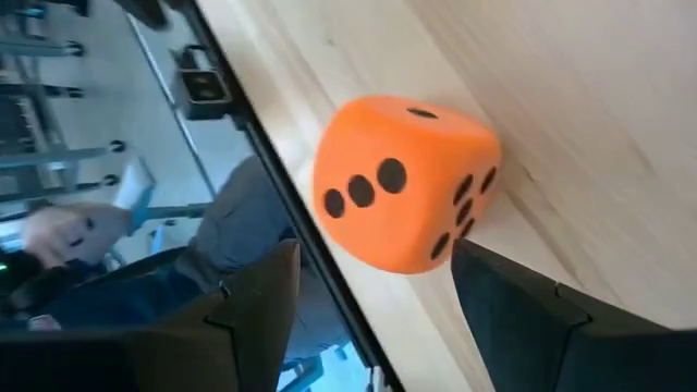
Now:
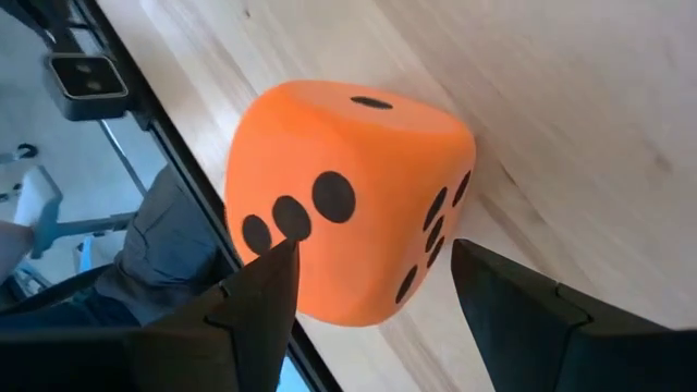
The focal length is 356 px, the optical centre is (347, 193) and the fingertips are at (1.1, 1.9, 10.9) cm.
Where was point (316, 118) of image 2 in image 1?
[383, 121]
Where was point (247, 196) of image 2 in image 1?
[330, 175]
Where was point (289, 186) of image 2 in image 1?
[360, 168]
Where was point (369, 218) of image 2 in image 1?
[415, 191]
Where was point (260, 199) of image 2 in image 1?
[339, 177]
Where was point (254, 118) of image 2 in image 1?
[338, 121]
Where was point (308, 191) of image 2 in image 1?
[374, 171]
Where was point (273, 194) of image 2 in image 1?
[349, 173]
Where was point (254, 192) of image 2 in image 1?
[335, 172]
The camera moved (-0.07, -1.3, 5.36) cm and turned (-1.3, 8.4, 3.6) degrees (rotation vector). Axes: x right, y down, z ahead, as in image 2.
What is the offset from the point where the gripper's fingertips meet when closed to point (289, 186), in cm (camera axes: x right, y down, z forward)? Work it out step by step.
Match in image 1: (360, 168)
Lens distortion: small
Without the rotation = (360, 168) rotated by (1.3, -8.4, -3.6) degrees = (306, 161)
Parallax in y = 161 - 186 = -25 px
Pixels from centre = 161 - 193 = -32 px
Depth = (focal length · move down - pixels from centre · move ahead) / parallax = (356 · (-1.3) - (-32) · 5.36) / (-25) = (-462.8 - (-171.52)) / (-25) = -291.28 / (-25) = 11.7 cm
Right of the camera = (x - centre x) · depth / focal length = (289 - 347) · 11.7 / 356 = -1.9 cm
Down from the camera = (y - centre y) · depth / focal length = (186 - 193) · 11.7 / 356 = -0.2 cm
From the fingertips = (right, down, depth) - fingertips = (-1.9, -0.2, 11.7) - (1.1, 1.9, 10.9) = (-3.0, -2.1, 0.8) cm
Between the fingers? maybe
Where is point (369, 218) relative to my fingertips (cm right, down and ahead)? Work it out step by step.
Match in image 1: (415, 191)
Lens distortion: small
Without the rotation = (415, 191) rotated by (1.3, -8.4, -3.6) degrees = (362, 180)
Parallax in y = 180 - 218 = -38 px
Pixels from centre = 180 - 193 = -13 px
Depth = (focal length · move down - pixels from centre · move ahead) / parallax = (356 · (-1.3) - (-13) · 5.36) / (-38) = (-462.8 - (-69.68)) / (-38) = -393.12 / (-38) = 10.3 cm
Right of the camera = (x - centre x) · depth / focal length = (369 - 347) · 10.3 / 356 = 0.6 cm
Down from the camera = (y - centre y) · depth / focal length = (218 - 193) · 10.3 / 356 = 0.7 cm
From the fingertips = (right, down, depth) - fingertips = (0.6, 0.7, 10.3) - (1.1, 1.9, 10.9) = (-0.5, -1.2, -0.6) cm
Between the fingers? maybe
